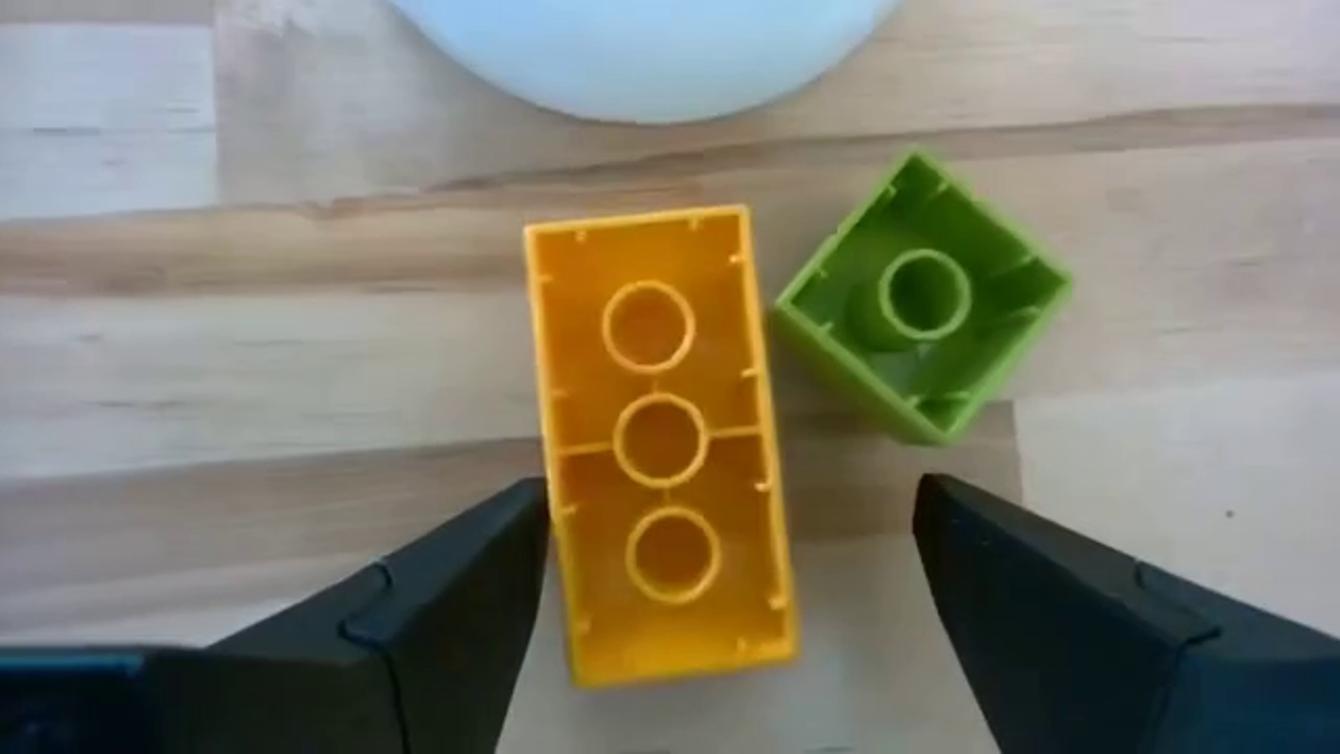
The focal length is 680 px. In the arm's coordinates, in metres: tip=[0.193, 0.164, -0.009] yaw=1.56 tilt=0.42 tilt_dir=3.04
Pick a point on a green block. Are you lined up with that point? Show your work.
Green block: pixel (922, 321)
Where the gripper would land: (738, 501)
Error right in the image ≈ 0.027 m
Error up in the image ≈ 0.028 m
Image right, in the arm's axes = (cos(yaw), sin(yaw)) = (cos(1.56), sin(1.56)) = (0.011, 1.000)
Image up, in the arm's axes = (-sin(yaw), cos(yaw)) = (-1.000, 0.011)
Move = error right · image right + error up · image up = 0.027 · (0.011, 1.000) + 0.028 · (-1.000, 0.011) = (-0.028, 0.027) m
Goal = tip + move = (0.193, 0.164) + (-0.028, 0.027) = (0.165, 0.191) m
Distance to move = √((-0.028)² + 0.027²) = 0.039 m
Lined up (within 0.02 m)? 0.039 ≥ 0.02, so no
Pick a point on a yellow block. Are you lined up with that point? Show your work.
Yellow block: pixel (660, 442)
Where the gripper would land: (738, 501)
Error right in the image ≈ -0.013 m
Error up in the image ≈ 0.010 m
Image right, in the arm's axes = (cos(yaw), sin(yaw)) = (cos(1.56), sin(1.56)) = (0.011, 1.000)
Image up, in the arm's axes = (-sin(yaw), cos(yaw)) = (-1.000, 0.011)
Move = error right · image right + error up · image up = -0.013 · (0.011, 1.000) + 0.010 · (-1.000, 0.011) = (-0.010, -0.013) m
Goal = tip + move = (0.193, 0.164) + (-0.010, -0.013) = (0.183, 0.151) m
Distance to move = √((-0.010)² + (-0.013)²) = 0.016 m
Lined up (within 0.02 m)? 0.016 < 0.02, so yes
